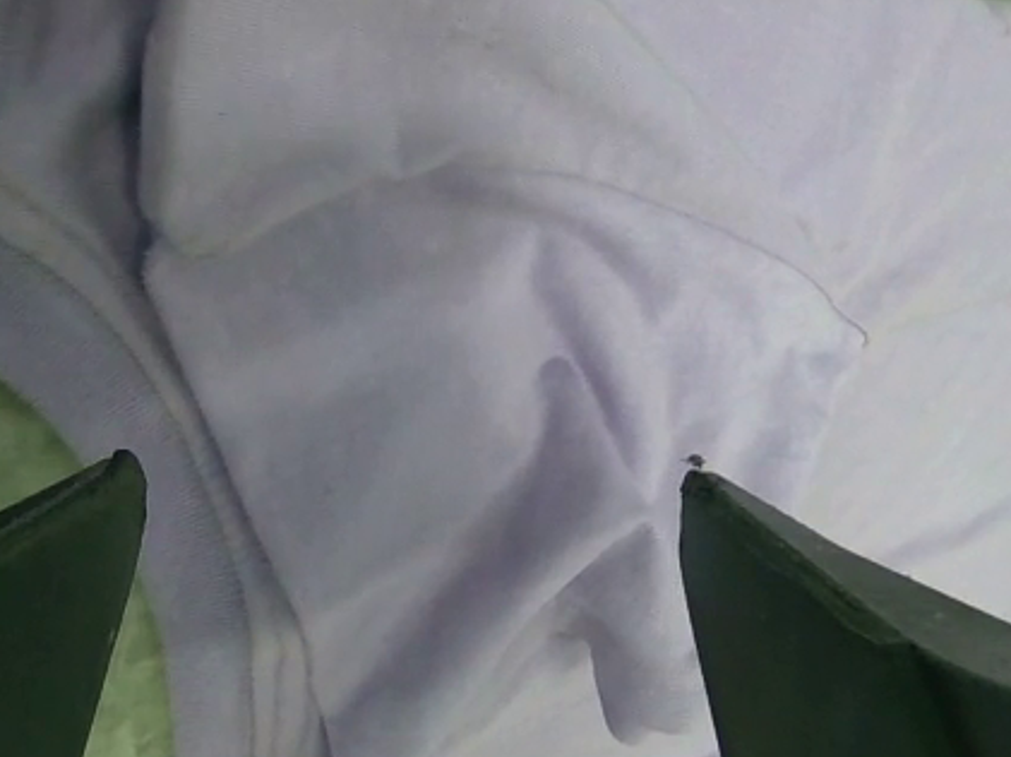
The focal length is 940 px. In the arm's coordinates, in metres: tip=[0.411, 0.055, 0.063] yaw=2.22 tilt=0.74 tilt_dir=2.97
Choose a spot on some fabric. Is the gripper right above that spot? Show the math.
Fabric: pixel (378, 207)
Spot straight below the gripper: (277, 380)
Gap right in the image ≈ 0.023 m
Gap up in the image ≈ 0.033 m
Image right, in the arm's axes = (cos(yaw), sin(yaw)) = (cos(2.22), sin(2.22)) = (-0.605, 0.797)
Image up, in the arm's axes = (-sin(yaw), cos(yaw)) = (-0.797, -0.605)
Move = gap right × image right + gap up × image up = 0.023 × (-0.605, 0.797) + 0.033 × (-0.797, -0.605) = (-0.040, -0.002) m
Goal = tip + move = (0.411, 0.055) + (-0.040, -0.002) = (0.371, 0.053) m
Length of the move = √((-0.040)² + (-0.002)²) = 0.040 m
Lined up (within 0.02 m)? 0.040 ≥ 0.02, so no
